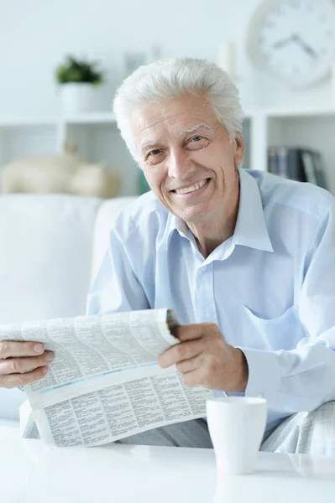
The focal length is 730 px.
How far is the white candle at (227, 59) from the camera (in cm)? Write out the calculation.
Endpoints: (230, 41), (231, 77)
Physical size ~ 14.6 cm
Size in pixels = sqrt((231 - 230)**2 + (77 - 41)**2) = 36 px
Distance = focal length * physical size / size in pixels = 730 * 14.6 / 36 = 296.1 cm
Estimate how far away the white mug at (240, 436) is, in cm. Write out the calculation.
Endpoints: (236, 396), (236, 475)
Physical size ~ 10.7 cm
Size in pixels = 475 - 396 = 79 px
Distance = focal length * physical size / size in pixels = 730 * 10.7 / 79 = 98.9 cm
